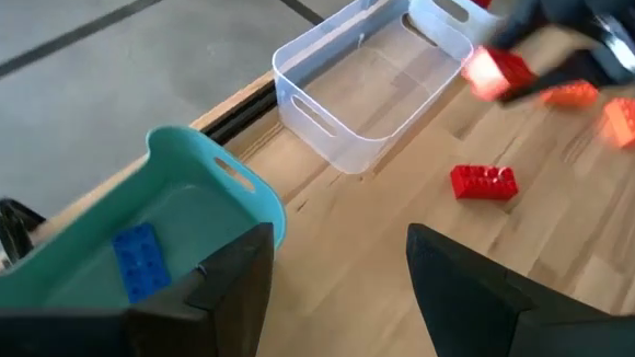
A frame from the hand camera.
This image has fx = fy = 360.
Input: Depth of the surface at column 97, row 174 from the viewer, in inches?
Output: 47.7 inches
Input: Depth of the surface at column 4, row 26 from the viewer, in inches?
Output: 56.7 inches
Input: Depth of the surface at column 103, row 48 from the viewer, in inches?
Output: 57.2 inches
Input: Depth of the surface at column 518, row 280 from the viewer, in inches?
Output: 2.8 inches
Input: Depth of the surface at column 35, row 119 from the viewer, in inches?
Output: 50.0 inches
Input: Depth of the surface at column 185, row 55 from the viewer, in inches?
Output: 58.8 inches
